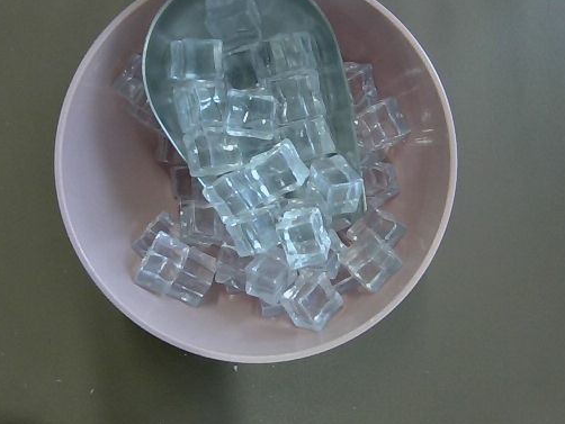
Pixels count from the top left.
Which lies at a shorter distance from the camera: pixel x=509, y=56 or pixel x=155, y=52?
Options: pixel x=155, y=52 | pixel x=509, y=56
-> pixel x=155, y=52
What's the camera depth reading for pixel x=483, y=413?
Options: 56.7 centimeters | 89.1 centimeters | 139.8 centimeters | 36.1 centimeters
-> 36.1 centimeters
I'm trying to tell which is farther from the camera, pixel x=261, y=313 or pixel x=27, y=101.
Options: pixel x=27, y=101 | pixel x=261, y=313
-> pixel x=27, y=101
